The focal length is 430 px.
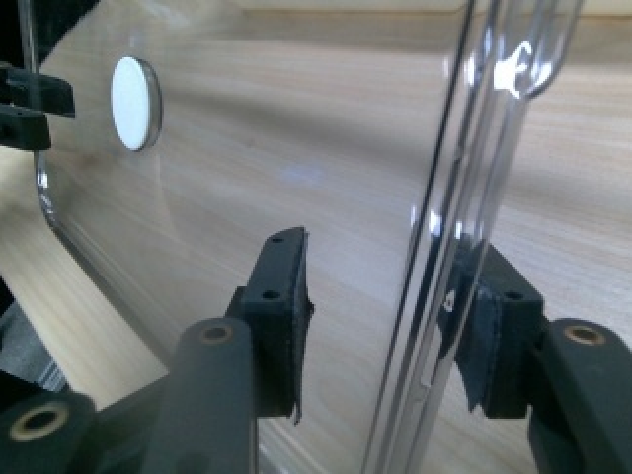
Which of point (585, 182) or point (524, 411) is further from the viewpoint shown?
point (585, 182)

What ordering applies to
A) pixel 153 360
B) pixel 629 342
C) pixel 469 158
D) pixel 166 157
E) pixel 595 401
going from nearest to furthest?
1. pixel 595 401
2. pixel 629 342
3. pixel 469 158
4. pixel 153 360
5. pixel 166 157

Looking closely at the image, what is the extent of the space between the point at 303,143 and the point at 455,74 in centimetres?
7.7

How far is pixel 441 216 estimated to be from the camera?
15.4 cm

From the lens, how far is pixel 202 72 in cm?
30.0

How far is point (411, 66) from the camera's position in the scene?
0.653 feet

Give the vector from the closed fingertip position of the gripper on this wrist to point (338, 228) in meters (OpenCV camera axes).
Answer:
(-0.004, -0.010, 0.070)

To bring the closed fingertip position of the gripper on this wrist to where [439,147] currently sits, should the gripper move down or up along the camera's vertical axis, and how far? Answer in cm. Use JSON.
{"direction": "up", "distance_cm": 4.2}

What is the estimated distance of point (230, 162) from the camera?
0.240m

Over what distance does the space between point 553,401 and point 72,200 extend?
0.340 m

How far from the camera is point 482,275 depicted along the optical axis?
0.078 metres

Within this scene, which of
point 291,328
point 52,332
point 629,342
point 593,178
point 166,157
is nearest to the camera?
point 291,328

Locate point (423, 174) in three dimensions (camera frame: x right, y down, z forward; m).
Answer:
(0.043, -0.025, 0.168)

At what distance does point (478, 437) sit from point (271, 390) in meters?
0.073

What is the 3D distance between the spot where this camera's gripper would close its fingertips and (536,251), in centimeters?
5.9

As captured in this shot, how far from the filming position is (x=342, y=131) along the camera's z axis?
0.202m

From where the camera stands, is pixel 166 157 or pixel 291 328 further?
pixel 166 157

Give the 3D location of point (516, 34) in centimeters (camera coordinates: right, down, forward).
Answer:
(7.9, -7.9, 16.4)

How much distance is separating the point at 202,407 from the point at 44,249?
29.6cm

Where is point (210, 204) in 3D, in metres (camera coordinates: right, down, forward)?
(-0.056, -0.018, 0.233)

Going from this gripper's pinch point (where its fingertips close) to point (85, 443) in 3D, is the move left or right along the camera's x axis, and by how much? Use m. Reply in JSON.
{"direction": "left", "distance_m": 0.042}

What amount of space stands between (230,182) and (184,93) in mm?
106

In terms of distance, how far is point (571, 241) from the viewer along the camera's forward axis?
0.128 m

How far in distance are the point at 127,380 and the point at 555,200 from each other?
0.637ft

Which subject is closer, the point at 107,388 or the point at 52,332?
the point at 107,388

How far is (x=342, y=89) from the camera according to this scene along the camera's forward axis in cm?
21.6

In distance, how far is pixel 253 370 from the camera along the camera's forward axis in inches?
2.50
